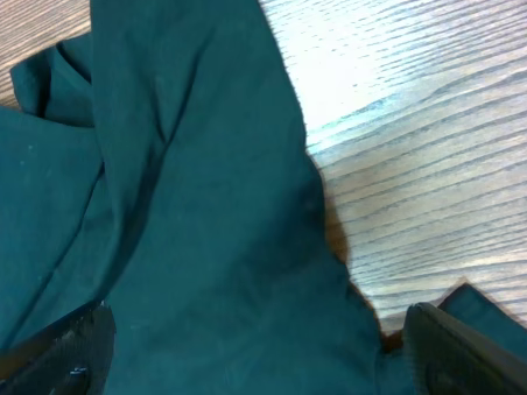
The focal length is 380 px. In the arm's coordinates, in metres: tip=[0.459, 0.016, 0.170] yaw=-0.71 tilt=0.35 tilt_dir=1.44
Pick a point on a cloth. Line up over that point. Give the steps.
Cloth: pixel (146, 207)
Spot straight below the gripper: (307, 199)
Offset right in the image: about -0.124 m
Offset up in the image: about -0.011 m
Image right, in the arm's axes = (cos(yaw), sin(yaw)) = (cos(-0.71), sin(-0.71)) = (0.758, -0.652)
Image up, in the arm's axes = (-sin(yaw), cos(yaw)) = (0.652, 0.758)
Move = offset right * image right + offset up * image up = -0.124 * (0.758, -0.652) + (-0.011) * (0.652, 0.758) = (-0.101, 0.073) m
New position = tip + move = (0.459, 0.016) + (-0.101, 0.073) = (0.358, 0.089) m
Length of the move = sqrt((-0.101)^2 + 0.073^2) = 0.125 m
Lined up already (within 0.02 m)? 0.125 >= 0.02, so no
